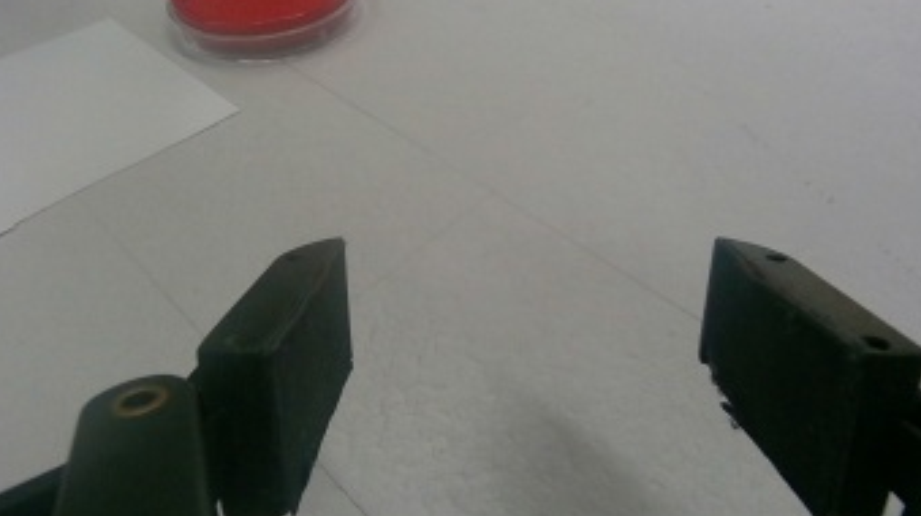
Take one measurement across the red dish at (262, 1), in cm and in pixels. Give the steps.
Actual size ~ 7.6 cm
Opposite edges: (169, 1), (354, 1)
Apparent size = 354 - 169 = 185 px
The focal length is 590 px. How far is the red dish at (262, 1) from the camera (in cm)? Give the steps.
Depth = focal length * actual size / apparent size = 590 * 7.6 / 185 = 24.2 cm
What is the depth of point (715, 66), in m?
0.237
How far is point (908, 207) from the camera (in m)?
0.184
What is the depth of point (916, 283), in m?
0.164
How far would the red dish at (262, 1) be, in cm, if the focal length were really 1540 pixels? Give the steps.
Depth = focal length * actual size / apparent size = 1540 * 7.6 / 185 = 63.3 cm
